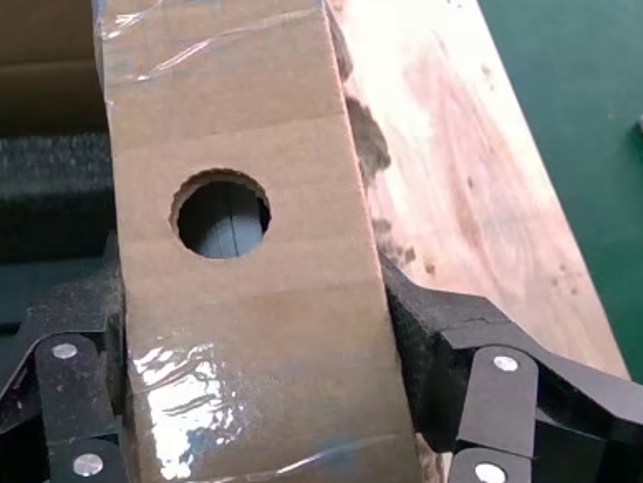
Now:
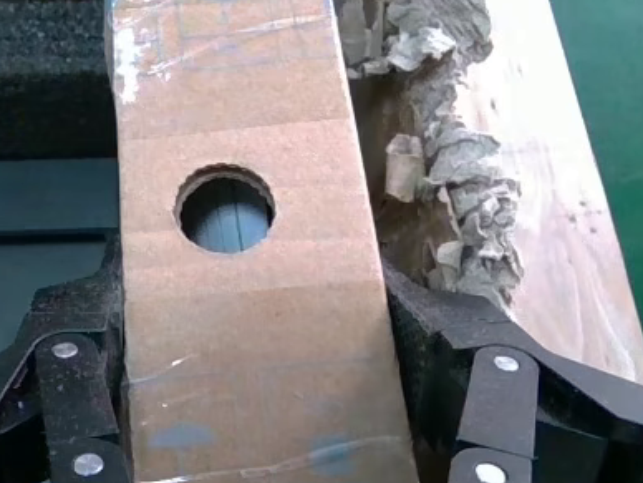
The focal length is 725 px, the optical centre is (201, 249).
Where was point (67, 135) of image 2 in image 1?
[94, 238]
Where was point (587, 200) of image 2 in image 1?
[566, 263]
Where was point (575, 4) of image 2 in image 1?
[538, 87]
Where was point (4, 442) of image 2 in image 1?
on the gripper
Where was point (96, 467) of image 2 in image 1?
on the gripper
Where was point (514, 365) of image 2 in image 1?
on the gripper
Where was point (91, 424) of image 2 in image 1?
on the gripper
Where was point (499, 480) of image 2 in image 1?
on the gripper
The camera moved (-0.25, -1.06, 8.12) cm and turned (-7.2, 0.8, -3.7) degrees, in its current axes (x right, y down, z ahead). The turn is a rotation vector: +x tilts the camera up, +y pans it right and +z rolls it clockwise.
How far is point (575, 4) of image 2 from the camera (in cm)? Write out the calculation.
Same point in image 1: (538, 87)
Lens distortion: small
Corrected for the turn = (538, 87) rotated by (7.2, -0.8, 3.7) degrees = (550, 12)
Parallax in x = 550 − 575 = -25 px
Pixels from centre = 550 − 201 = 349 px
Depth = (focal length × move right − pixels from centre × move ahead) ÷ parallax = (725 × (-0.25) − 349 × 8.12) ÷ (-25) = (-181.25 − 2833.88) ÷ (-25) = -3015.13 ÷ (-25) = 120.6 cm
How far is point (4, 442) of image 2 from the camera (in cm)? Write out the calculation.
Same point in image 1: it moves with the camera, so can't triangulate
Estimated depth ≈ 10.9 cm
